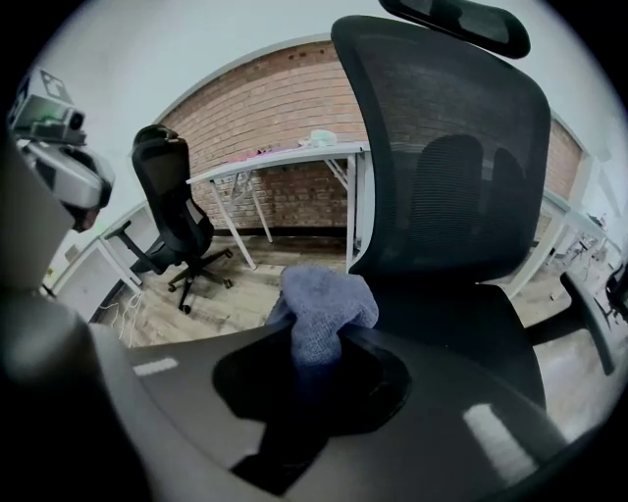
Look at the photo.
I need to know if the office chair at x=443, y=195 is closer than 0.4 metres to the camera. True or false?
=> True
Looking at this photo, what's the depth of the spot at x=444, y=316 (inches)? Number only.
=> 10.2
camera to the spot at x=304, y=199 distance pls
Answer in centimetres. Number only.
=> 112.3
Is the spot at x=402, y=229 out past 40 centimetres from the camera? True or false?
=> False
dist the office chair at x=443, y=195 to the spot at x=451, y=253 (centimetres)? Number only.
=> 12.3
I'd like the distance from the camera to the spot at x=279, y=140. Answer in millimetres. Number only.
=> 861
